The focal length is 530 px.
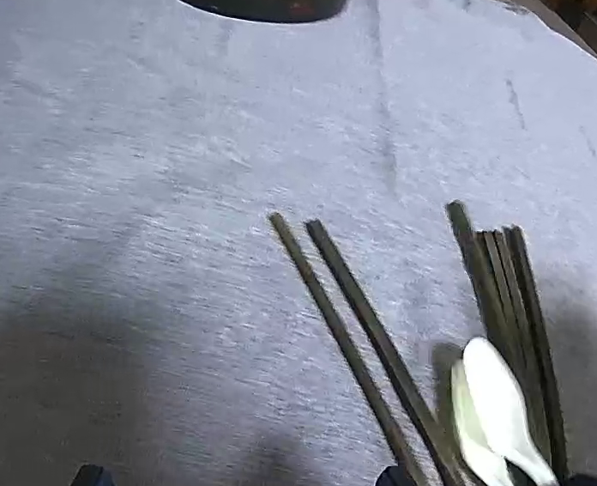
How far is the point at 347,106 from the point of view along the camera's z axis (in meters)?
0.316

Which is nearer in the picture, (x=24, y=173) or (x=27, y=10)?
(x=24, y=173)

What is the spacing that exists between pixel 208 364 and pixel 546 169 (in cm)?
26.4

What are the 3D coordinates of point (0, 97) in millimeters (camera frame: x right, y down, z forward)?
(-170, -93, 267)

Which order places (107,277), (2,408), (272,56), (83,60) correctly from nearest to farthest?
1. (2,408)
2. (107,277)
3. (83,60)
4. (272,56)

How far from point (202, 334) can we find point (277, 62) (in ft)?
0.678

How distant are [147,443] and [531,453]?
149 millimetres

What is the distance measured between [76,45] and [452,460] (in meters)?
0.324

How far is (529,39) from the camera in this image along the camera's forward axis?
1.584ft

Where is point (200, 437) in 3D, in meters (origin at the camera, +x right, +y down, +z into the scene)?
(-0.034, 0.067, 0.171)

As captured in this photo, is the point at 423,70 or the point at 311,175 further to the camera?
the point at 423,70

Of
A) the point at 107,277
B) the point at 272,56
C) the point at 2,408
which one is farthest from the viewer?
the point at 272,56

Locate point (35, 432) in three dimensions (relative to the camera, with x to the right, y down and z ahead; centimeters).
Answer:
(-9.1, 6.4, 15.8)

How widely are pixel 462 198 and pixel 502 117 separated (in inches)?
4.48

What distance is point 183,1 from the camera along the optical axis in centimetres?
37.7

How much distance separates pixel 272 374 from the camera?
7.58 inches

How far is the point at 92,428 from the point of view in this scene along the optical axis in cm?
16.4

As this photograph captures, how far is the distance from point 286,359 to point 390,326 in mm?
49

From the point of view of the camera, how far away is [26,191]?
225mm

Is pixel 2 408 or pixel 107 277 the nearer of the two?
pixel 2 408

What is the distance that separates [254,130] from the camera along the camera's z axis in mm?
281

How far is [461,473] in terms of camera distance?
182mm

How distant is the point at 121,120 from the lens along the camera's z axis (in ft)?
0.879
